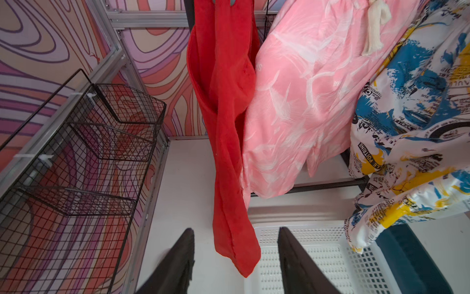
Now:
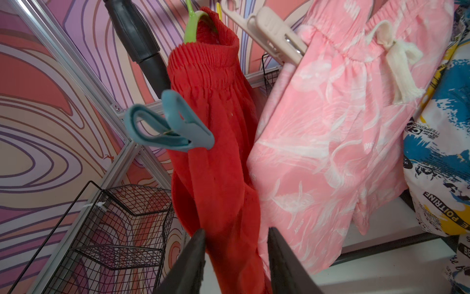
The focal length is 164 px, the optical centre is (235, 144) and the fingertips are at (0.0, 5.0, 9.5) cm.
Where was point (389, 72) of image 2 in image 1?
[366, 25]
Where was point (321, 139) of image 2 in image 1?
[314, 43]
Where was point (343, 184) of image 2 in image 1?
[311, 115]
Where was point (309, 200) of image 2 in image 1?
[287, 112]
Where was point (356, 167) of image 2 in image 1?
[323, 105]
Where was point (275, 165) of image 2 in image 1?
[279, 58]
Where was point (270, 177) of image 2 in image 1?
[273, 67]
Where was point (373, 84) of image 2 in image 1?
[354, 30]
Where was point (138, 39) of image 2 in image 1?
out of view
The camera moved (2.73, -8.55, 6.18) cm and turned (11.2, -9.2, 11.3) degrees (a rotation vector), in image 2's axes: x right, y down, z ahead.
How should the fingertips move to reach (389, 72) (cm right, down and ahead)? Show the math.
Match in image 1: (366, 25)
Lens distortion: small, but non-square pixels can throw off triangulation
Estimated depth ≈ 19.0 cm
Right of the camera ≈ 17.8 cm
Down from the camera ≈ -7.8 cm
Offset = (right, down, depth) - fingertips = (17.8, -7.8, 19.0) - (0.0, 5.0, 9.5) = (17.8, -12.8, 9.5) cm
Between the fingers? no
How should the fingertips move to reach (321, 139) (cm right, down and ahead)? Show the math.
Match in image 1: (314, 43)
Lens distortion: small, but non-square pixels can throw off triangulation
Estimated depth ≈ 14.9 cm
Right of the camera = (x - centre x) · depth / focal length = (321 - 235) · 14.9 / 164 = 7.8 cm
Down from the camera = (y - centre y) · depth / focal length = (139 - 144) · 14.9 / 164 = -0.5 cm
Offset = (right, down, depth) - fingertips = (7.8, -0.5, 14.9) - (0.0, 5.0, 9.5) = (7.8, -5.5, 5.4) cm
Between the fingers? no
